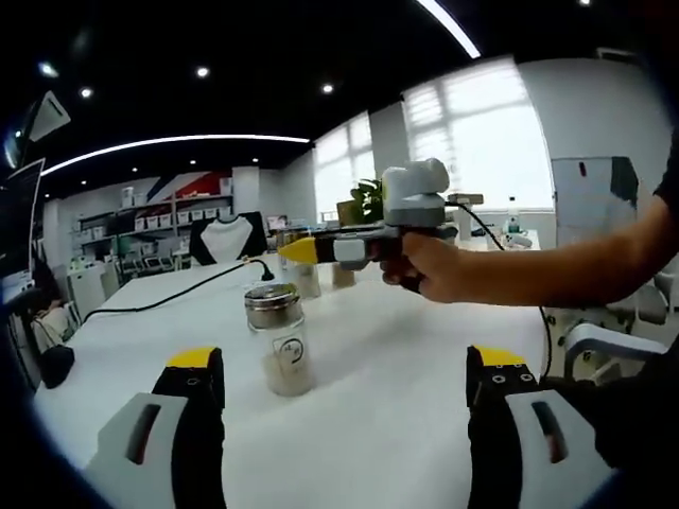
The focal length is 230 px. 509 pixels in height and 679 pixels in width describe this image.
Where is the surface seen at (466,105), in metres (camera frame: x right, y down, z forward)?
(1.359, -1.665, 1.852)

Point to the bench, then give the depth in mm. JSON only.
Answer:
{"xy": [371, 414], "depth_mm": 130}

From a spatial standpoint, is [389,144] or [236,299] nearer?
[236,299]

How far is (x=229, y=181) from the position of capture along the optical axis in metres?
4.459

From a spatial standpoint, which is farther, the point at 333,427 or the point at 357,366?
the point at 357,366

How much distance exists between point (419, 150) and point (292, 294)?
9.320ft

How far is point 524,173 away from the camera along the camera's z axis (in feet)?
5.217

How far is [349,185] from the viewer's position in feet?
11.778

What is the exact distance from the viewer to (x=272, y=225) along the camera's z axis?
3.263 meters

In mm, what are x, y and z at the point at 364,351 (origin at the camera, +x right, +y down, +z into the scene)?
(19, 106, 220)

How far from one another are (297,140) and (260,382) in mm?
4289

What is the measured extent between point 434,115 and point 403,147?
2.036 ft

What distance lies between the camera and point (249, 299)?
0.487ft

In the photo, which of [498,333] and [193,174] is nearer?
[498,333]

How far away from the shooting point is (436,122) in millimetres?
2206

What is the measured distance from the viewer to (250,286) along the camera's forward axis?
0.511 m

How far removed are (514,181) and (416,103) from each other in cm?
157.9

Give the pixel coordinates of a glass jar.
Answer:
[277,339]

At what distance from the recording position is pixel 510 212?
2.908ft

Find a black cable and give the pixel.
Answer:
[175,297]
